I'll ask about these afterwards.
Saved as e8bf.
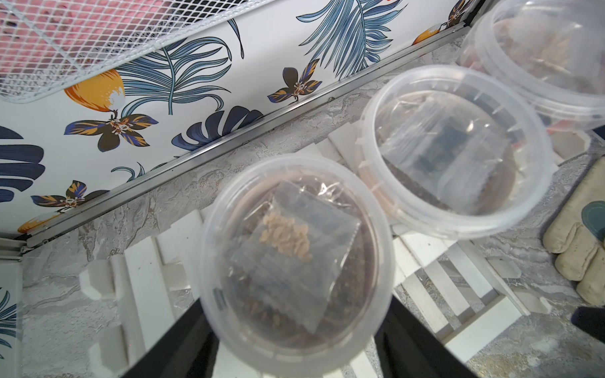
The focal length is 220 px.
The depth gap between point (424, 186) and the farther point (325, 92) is 440 millimetres.
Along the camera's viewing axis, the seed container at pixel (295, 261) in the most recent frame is 81 millimetres out.
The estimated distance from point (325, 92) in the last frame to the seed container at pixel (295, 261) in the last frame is 511 millimetres.
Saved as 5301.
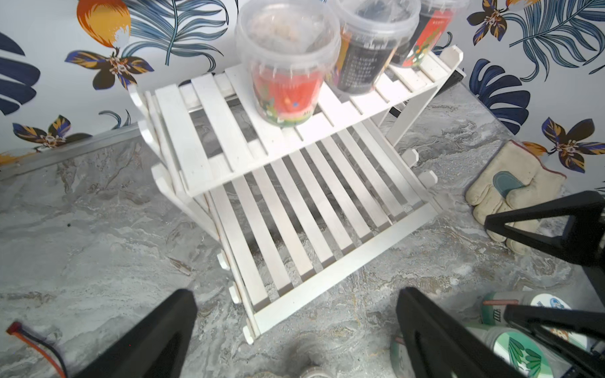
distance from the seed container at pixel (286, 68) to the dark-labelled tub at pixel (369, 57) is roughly 78 millimetres
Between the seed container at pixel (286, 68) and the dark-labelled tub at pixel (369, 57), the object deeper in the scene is the dark-labelled tub.
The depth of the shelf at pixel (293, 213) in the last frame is 321 millimetres.
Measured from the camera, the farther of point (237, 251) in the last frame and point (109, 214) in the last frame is point (109, 214) in the last frame.
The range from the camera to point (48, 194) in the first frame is 413 millimetres.
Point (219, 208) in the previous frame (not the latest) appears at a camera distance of 84 millimetres.
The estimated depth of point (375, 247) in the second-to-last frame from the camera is 81 millimetres.
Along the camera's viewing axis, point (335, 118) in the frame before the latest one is 498 millimetres out.
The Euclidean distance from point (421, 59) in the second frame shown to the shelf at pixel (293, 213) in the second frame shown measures 227 millimetres.
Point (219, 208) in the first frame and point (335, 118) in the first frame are 455 millimetres apart.
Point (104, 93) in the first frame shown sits 315 millimetres from the camera.
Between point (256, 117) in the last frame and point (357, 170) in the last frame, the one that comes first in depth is point (256, 117) in the last frame.
